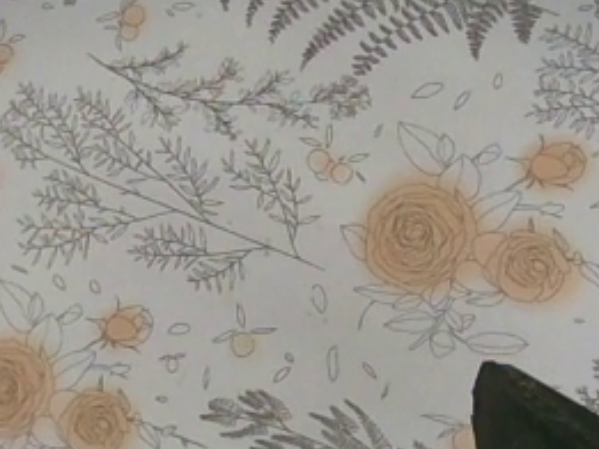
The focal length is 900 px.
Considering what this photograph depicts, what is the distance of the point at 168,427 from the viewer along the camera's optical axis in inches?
13.16

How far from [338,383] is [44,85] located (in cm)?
17.8

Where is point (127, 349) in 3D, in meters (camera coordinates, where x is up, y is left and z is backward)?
(-0.049, 0.067, -0.344)

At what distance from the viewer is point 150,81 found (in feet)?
1.226

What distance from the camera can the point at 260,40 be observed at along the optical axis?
1.216 feet

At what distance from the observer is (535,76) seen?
34.9 centimetres

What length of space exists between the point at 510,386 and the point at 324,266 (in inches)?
8.30

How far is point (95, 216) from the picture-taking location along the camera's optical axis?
361 millimetres

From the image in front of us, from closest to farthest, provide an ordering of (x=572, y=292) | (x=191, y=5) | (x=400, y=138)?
(x=572, y=292), (x=400, y=138), (x=191, y=5)

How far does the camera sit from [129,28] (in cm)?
38.2

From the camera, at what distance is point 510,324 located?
326 mm

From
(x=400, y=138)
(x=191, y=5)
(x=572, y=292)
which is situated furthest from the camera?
(x=191, y=5)

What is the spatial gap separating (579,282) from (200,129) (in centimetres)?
15.5

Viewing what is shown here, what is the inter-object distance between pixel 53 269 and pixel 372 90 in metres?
0.145

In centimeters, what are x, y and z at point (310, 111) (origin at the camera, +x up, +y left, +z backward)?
(4.4, -0.4, -35.9)

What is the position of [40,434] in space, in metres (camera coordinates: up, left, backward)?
(-0.082, 0.101, -0.341)

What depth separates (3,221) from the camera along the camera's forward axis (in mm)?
367

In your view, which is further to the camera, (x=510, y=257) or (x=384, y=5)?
(x=384, y=5)

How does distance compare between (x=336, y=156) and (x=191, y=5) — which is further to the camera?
(x=191, y=5)

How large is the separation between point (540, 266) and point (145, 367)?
0.494 ft

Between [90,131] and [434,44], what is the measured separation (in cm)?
14.3

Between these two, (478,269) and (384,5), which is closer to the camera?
(478,269)

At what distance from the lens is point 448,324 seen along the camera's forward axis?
329 mm
